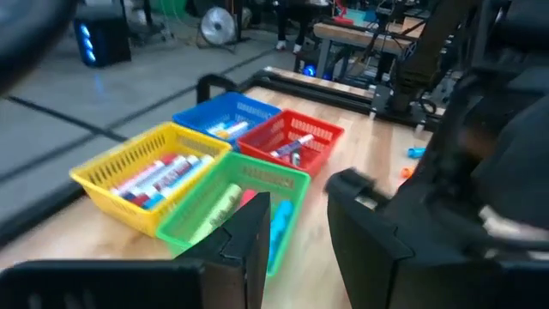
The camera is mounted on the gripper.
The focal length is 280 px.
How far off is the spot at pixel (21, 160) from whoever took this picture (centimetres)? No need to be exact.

169 cm

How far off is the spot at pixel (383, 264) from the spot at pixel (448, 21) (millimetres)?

520 mm

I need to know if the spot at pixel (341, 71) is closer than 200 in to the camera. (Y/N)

Y

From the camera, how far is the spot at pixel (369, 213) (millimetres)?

84 mm

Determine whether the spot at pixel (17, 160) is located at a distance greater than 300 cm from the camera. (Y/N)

N

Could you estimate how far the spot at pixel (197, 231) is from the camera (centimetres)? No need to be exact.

30 cm

